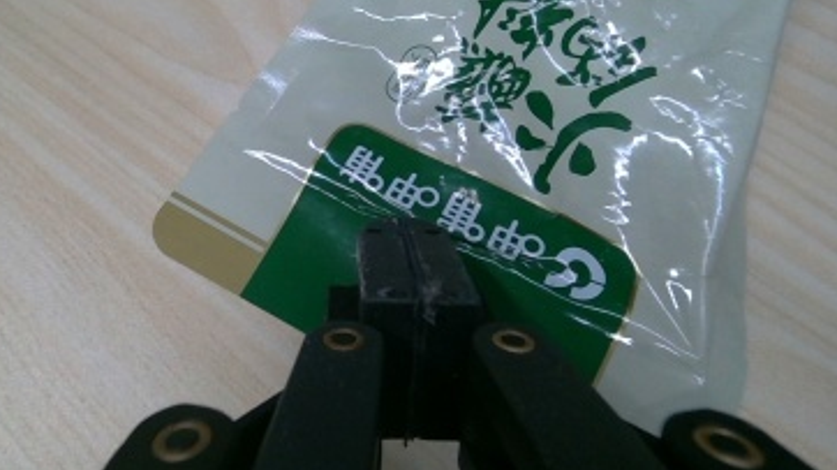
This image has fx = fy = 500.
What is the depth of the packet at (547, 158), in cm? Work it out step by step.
Real size ≈ 12.6 cm
Opposite edges: (238, 110), (739, 188)
Size in the image = √((739 - 238)² + (188 - 110)²) = 507 px
Distance = focal length × real size / size in the image = 500 × 12.6 / 507 = 12.4 cm
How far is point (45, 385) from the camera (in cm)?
10.7
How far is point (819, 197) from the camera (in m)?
0.12
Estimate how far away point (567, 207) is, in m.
0.12
